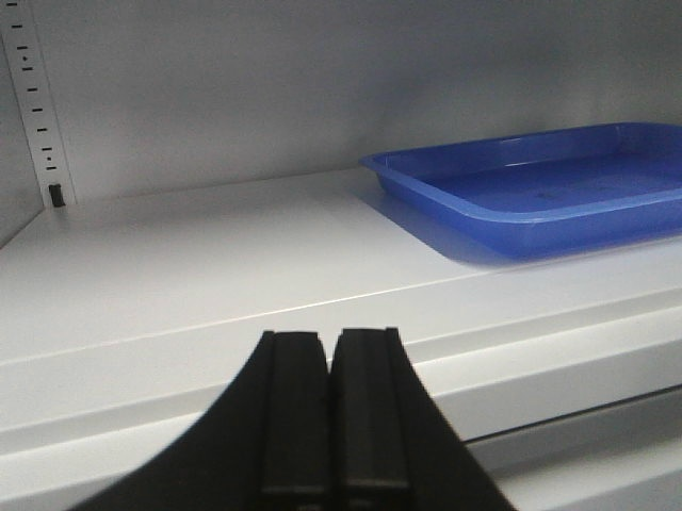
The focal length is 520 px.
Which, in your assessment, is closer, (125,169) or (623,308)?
(623,308)

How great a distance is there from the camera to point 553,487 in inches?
9.02

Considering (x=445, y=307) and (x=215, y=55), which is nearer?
(x=445, y=307)

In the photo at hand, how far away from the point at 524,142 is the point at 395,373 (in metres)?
0.498

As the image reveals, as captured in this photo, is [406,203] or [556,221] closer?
[556,221]

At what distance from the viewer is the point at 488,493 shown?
6.8cm

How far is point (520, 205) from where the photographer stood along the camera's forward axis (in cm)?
40.5

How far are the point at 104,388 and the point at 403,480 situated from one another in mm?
178

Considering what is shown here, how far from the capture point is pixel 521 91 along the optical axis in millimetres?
660

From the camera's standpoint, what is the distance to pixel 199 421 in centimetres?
8.2

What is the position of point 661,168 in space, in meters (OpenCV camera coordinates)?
(0.301, -0.057, 0.478)

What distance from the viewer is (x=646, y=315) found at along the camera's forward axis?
23.9cm

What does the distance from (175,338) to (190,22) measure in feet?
1.315

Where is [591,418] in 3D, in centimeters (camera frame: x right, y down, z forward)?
(11.1, 7.9, 22.3)

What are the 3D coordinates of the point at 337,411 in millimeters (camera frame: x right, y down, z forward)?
(1, 29, 86)

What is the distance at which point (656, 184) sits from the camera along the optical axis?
42.8 cm

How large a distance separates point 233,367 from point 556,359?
133 millimetres

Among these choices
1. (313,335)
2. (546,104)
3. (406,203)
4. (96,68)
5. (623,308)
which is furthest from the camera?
(546,104)

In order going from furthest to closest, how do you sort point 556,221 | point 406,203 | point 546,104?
point 546,104, point 406,203, point 556,221

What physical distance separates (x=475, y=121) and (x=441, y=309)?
0.454 metres

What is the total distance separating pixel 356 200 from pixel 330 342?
0.247m

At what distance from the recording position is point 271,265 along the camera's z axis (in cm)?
33.1

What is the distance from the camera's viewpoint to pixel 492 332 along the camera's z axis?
0.760 feet
